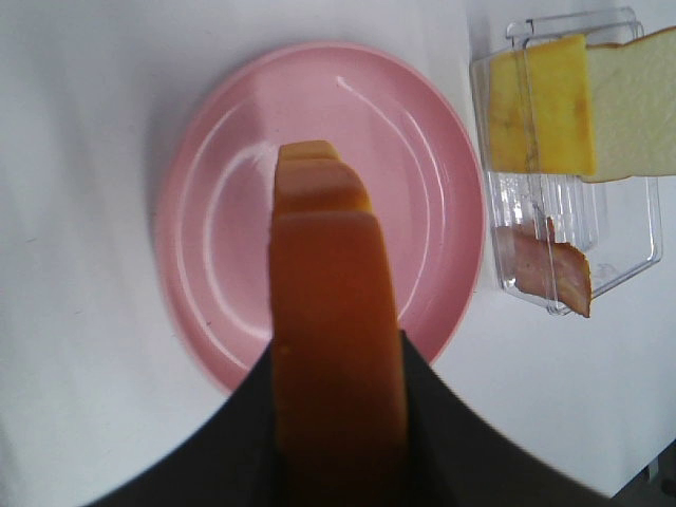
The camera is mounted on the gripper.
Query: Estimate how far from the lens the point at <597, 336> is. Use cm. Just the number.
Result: 46.8
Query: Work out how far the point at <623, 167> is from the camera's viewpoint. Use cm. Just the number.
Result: 39.4
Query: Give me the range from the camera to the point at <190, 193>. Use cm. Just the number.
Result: 26.3
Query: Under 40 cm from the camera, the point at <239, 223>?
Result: yes
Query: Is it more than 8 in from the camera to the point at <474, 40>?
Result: yes
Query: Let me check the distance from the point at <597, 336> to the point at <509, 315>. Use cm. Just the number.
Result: 11.9
